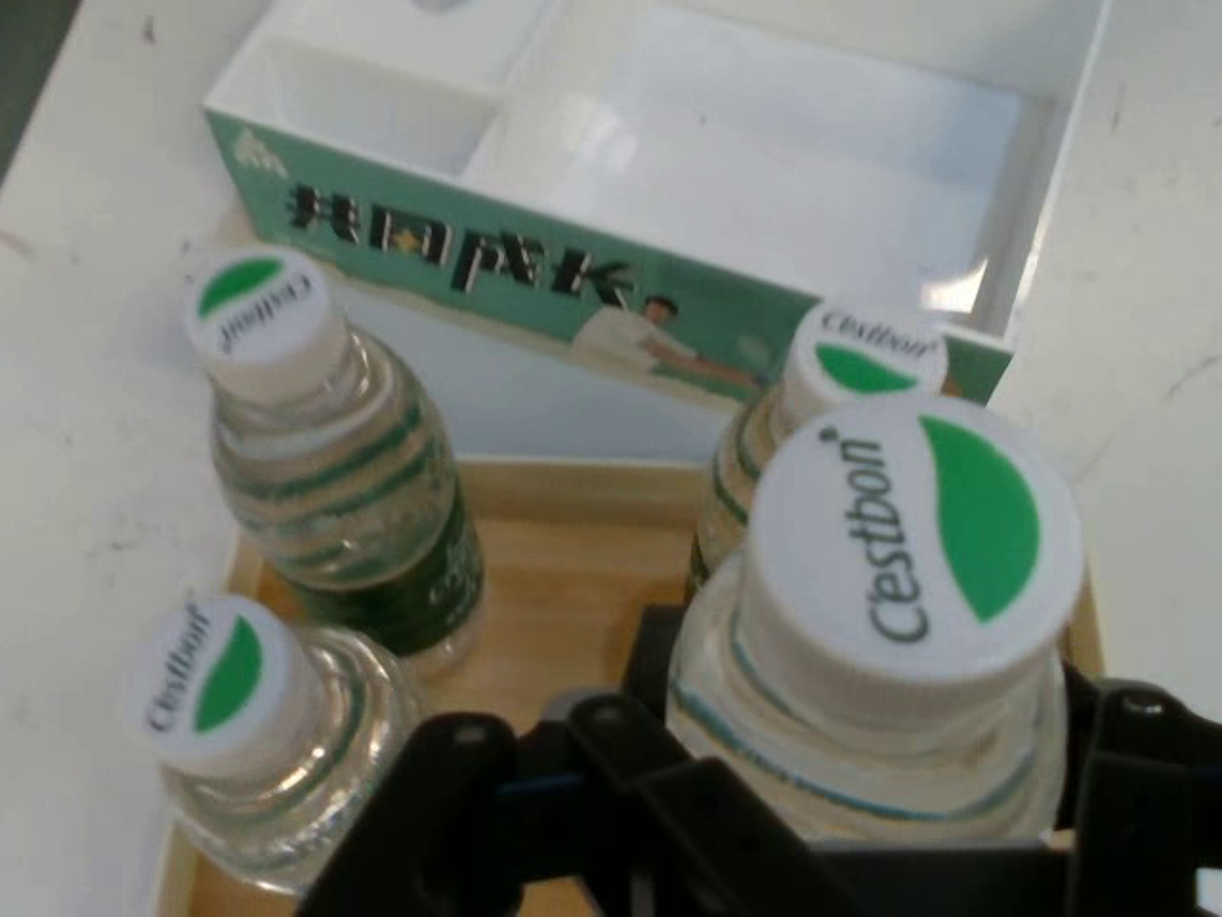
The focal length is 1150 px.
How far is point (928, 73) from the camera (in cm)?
52.5
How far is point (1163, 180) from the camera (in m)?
0.499
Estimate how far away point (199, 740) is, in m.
0.208
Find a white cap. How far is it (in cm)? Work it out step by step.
Position in the image: (264, 325)
Edges: (232, 255), (299, 397)
Size in the image = √((299 − 232)² + (397 − 255)²) = 157 px
Real size ≈ 3.6 cm
Depth = focal length × real size / size in the image = 1150 × 3.6 / 157 = 26.4 cm
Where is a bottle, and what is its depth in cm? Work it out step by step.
Position in the image: (333, 459)
Edges: (246, 530), (426, 396)
Size in the image = √((426 − 246)² + (530 − 396)²) = 224 px
Real size ≈ 5.7 cm
Depth = focal length × real size / size in the image = 1150 × 5.7 / 224 = 29.3 cm
